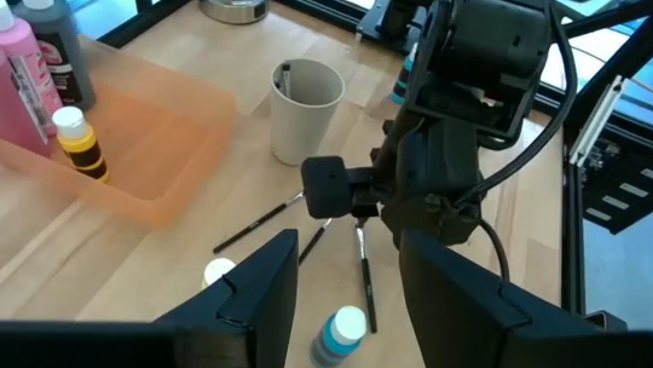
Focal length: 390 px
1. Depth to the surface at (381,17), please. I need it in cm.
75.8 cm
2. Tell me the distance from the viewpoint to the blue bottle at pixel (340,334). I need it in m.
0.310 m
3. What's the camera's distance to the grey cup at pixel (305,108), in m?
0.423 m
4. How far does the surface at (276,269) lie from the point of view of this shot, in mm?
78 mm
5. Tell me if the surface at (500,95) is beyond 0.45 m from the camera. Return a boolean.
false
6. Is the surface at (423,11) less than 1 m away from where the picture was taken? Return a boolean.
true
